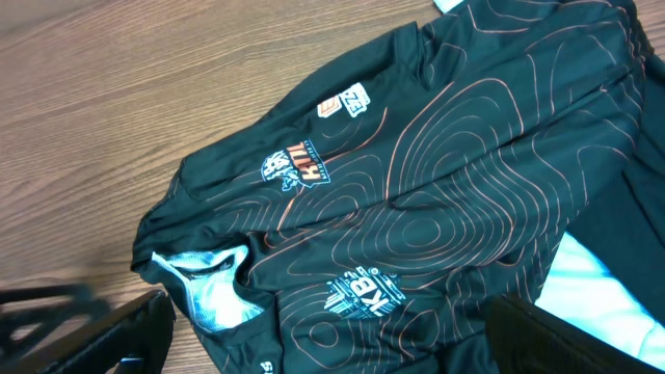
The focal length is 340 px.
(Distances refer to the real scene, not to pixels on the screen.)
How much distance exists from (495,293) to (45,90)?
594mm

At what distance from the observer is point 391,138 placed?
13.34 inches

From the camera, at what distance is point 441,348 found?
0.281 meters

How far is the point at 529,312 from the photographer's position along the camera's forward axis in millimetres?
78

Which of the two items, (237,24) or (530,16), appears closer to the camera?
(530,16)

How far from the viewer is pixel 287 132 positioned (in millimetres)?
355

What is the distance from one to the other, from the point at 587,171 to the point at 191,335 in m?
0.380

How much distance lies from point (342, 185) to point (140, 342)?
0.267 metres

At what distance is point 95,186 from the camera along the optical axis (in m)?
0.395

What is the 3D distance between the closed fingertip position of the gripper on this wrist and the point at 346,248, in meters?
0.222

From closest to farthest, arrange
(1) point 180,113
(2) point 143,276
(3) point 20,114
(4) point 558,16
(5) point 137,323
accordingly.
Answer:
(5) point 137,323
(4) point 558,16
(2) point 143,276
(1) point 180,113
(3) point 20,114

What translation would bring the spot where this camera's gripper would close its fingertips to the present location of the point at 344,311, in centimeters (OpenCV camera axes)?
(1.4, 7.9, 21.0)

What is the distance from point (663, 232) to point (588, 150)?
79 millimetres

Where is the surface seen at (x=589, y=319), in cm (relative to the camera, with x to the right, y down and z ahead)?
(20.7, 10.7, 26.6)

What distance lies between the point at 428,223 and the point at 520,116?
0.123 m

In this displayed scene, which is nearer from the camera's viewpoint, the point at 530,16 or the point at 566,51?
the point at 566,51

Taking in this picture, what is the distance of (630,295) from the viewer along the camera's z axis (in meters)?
0.261

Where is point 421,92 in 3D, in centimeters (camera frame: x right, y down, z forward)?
(9.2, -9.3, 33.8)

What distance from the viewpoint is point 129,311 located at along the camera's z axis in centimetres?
7.6

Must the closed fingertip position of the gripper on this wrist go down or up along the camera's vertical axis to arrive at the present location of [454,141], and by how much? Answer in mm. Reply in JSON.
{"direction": "up", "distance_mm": 76}

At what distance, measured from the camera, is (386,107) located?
13.44 inches

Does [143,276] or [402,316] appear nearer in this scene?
[402,316]

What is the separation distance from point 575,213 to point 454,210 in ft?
0.309

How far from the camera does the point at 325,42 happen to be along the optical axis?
0.390 metres

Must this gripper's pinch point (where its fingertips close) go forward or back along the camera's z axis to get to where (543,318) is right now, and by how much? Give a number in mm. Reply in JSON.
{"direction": "back", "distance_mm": 21}

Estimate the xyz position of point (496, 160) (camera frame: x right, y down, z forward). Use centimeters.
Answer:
(14.6, -2.2, 29.5)

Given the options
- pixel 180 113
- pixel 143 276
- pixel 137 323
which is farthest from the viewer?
pixel 180 113
